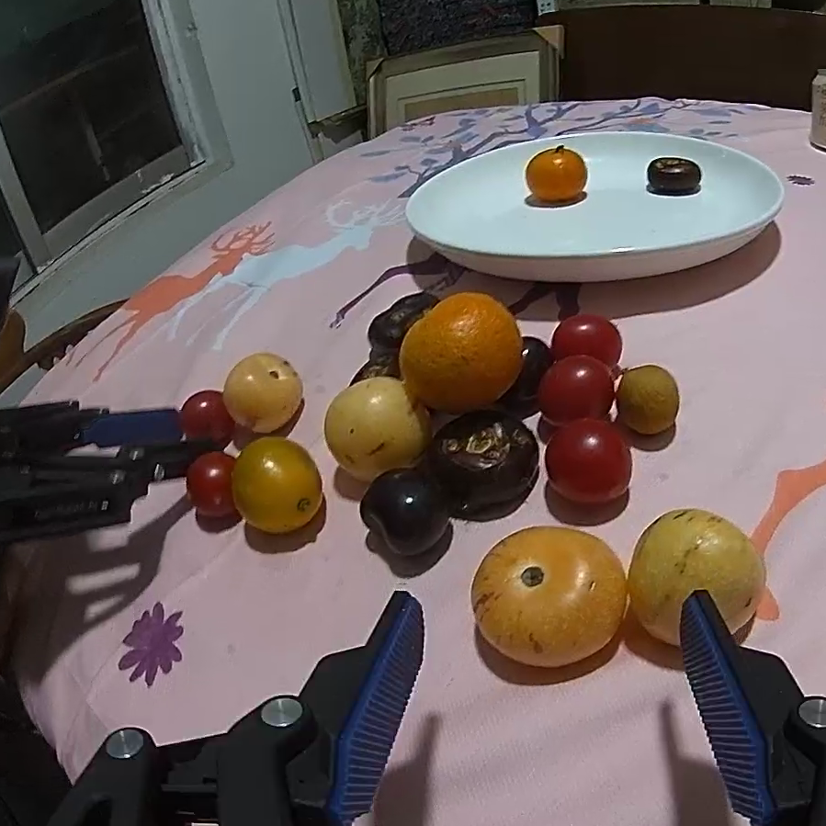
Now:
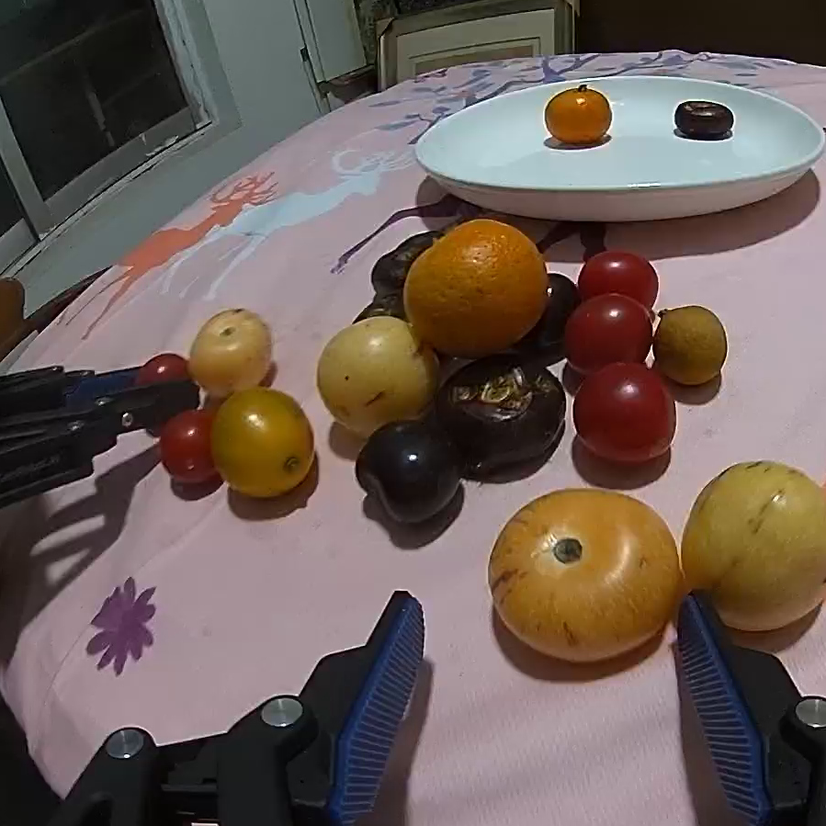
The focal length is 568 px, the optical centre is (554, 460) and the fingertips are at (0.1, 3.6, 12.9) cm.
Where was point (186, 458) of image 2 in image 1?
[211, 495]
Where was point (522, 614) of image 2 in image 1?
[497, 628]
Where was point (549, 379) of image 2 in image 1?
[525, 433]
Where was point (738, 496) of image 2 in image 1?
[667, 544]
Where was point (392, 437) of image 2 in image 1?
[391, 483]
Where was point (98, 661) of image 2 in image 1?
[130, 676]
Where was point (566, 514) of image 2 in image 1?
[531, 547]
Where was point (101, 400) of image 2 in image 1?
[135, 451]
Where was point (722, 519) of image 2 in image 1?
[654, 563]
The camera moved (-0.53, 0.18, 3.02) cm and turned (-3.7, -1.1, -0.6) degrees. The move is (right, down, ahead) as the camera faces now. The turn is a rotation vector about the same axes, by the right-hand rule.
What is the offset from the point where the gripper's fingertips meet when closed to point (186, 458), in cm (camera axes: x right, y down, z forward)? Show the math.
Same point in image 1: (211, 495)
Lens distortion: too large to triangulate
Estimated depth ≈ 17.7 cm
Right of the camera ≈ -13.6 cm
Down from the camera ≈ -0.1 cm
Offset = (right, down, depth) - fingertips = (-13.6, -0.1, 17.7) - (0.1, 3.6, 12.9) = (-13.7, -3.7, 4.8) cm
Between the fingers? no
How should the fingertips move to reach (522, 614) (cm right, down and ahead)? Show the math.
Same point in image 1: (497, 628)
Lens distortion: too large to triangulate
Estimated depth ≈ 11.9 cm
Right of the camera = (x - centre x) × depth / focal length = (522 - 554) × 11.9 / 568 = -0.7 cm
Down from the camera = (y - centre y) × depth / focal length = (614 - 460) × 11.9 / 568 = 3.2 cm
Offset = (right, down, depth) - fingertips = (-0.7, 3.2, 11.9) - (0.1, 3.6, 12.9) = (-0.8, -0.4, -1.0) cm
Between the fingers? yes
